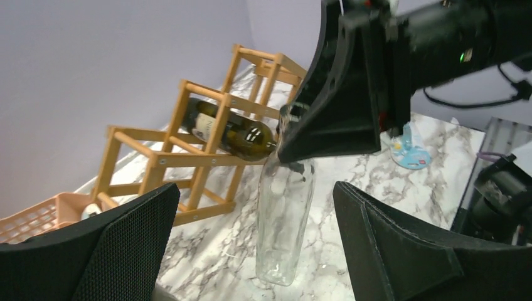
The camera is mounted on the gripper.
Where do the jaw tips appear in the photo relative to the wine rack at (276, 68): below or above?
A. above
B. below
B
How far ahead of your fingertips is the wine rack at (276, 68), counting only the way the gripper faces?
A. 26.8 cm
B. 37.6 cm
B
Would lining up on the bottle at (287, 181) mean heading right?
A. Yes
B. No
A
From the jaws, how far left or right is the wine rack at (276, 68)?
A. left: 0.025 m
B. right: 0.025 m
B
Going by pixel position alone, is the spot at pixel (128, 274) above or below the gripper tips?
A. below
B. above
A
